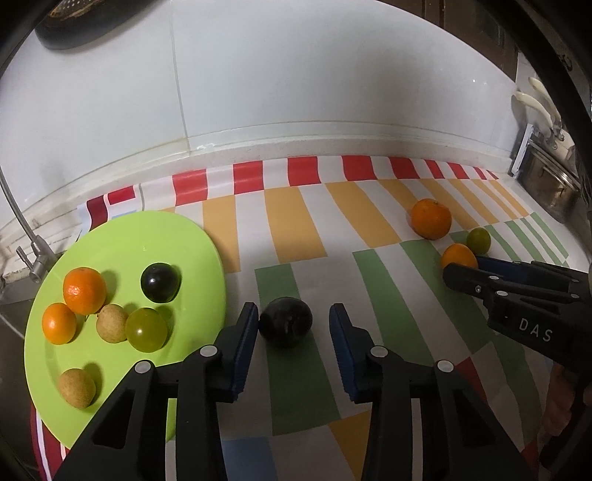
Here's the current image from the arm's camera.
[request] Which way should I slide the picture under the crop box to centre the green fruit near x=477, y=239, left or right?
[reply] left
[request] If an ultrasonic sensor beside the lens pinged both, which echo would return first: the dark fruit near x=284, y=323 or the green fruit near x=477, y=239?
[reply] the dark fruit
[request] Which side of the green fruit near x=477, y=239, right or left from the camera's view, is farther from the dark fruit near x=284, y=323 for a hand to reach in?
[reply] right
